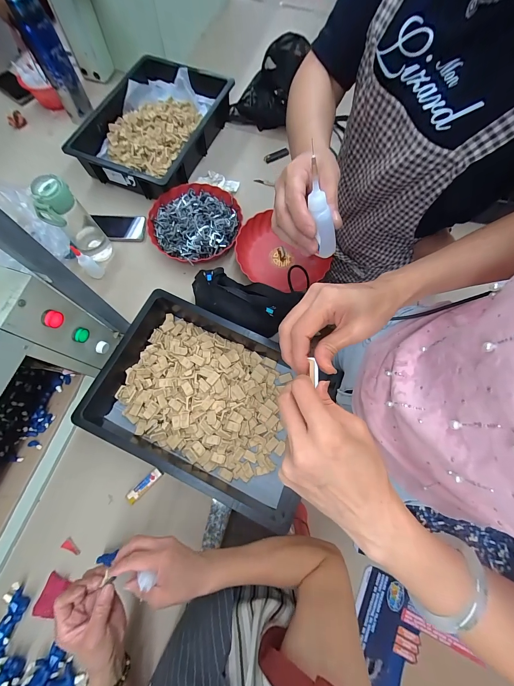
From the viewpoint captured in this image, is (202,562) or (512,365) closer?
(512,365)

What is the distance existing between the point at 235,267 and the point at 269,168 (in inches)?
15.11

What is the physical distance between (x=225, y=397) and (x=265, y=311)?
0.662 feet

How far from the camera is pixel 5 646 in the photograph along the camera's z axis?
474mm

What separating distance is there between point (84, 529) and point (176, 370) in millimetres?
362

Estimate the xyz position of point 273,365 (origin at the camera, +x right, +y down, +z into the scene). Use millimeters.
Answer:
(40, 54, 637)

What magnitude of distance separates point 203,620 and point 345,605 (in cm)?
21.6

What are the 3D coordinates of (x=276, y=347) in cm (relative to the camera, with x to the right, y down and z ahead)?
(4.2, 0.9, 57.5)

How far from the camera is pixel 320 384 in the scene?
245mm

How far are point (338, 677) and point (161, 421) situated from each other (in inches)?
17.54

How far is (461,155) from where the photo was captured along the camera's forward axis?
0.339m

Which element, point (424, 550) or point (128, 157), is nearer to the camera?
point (424, 550)

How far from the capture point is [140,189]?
2.491ft

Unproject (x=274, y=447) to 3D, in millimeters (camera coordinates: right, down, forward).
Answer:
(37, 224, 578)

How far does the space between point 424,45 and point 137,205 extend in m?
0.855

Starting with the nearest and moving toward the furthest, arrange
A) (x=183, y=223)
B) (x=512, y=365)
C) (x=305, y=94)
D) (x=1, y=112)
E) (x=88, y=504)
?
(x=512, y=365), (x=305, y=94), (x=88, y=504), (x=183, y=223), (x=1, y=112)

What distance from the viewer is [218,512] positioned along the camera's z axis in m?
0.552

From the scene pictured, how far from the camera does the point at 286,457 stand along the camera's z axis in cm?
20.7

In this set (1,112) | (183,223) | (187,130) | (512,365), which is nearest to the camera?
(512,365)

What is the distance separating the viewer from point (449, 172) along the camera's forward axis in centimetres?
36.2

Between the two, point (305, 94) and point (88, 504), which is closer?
point (305, 94)

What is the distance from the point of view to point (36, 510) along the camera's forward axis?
54.3cm

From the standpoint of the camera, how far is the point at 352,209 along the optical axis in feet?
1.787
